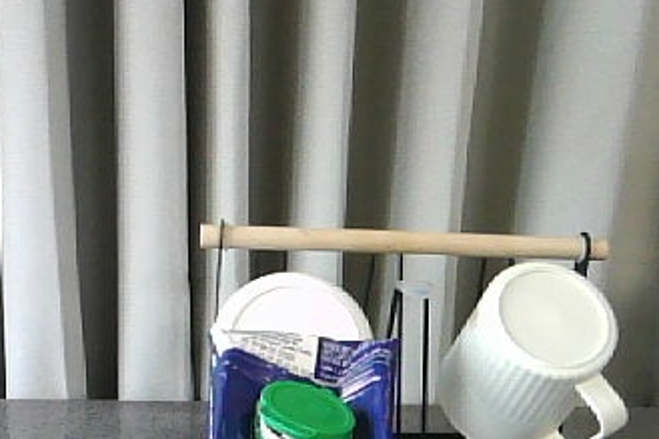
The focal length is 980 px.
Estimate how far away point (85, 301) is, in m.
0.750
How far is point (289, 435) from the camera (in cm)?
28.6
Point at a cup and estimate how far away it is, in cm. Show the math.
Location: (535, 343)
Opposite edges: (467, 321), (625, 420)
Size in pixels = √((625 − 467)² + (420 − 321)²) = 186 px
Physical size ≈ 9.9 cm
Depth = focal length × physical size ÷ size in pixels = 980 × 9.9 ÷ 186 = 52.2 cm
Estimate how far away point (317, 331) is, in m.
0.513
